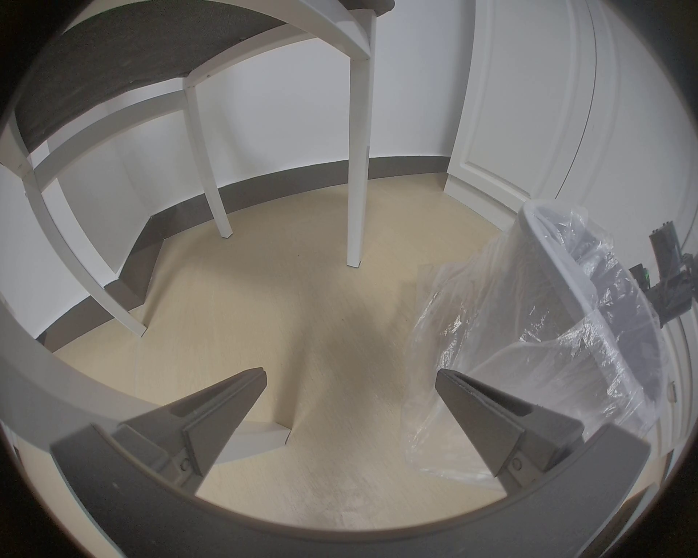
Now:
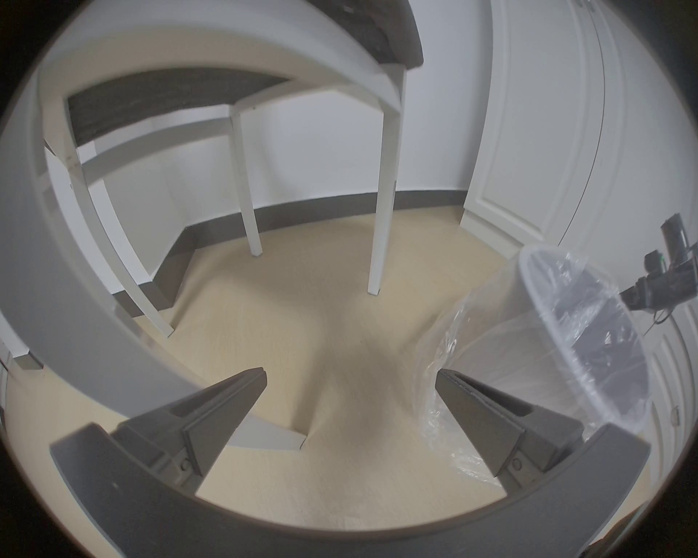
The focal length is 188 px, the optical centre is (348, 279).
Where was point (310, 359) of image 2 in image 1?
[288, 344]
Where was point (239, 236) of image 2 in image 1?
[207, 220]
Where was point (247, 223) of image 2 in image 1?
[212, 204]
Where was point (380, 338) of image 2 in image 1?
[363, 315]
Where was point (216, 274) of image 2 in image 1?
[185, 262]
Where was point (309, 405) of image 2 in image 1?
[291, 395]
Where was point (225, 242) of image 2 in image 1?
[194, 227]
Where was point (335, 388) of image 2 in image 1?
[317, 374]
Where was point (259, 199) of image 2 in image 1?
[223, 177]
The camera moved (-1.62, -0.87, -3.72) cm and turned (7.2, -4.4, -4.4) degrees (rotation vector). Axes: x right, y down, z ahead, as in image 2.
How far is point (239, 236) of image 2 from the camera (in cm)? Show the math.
Match in image 1: (207, 220)
Lens distortion: too large to triangulate
Depth ≈ 61.6 cm
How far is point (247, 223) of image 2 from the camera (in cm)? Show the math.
Match in image 1: (212, 204)
Lens distortion: too large to triangulate
Depth ≈ 46.7 cm
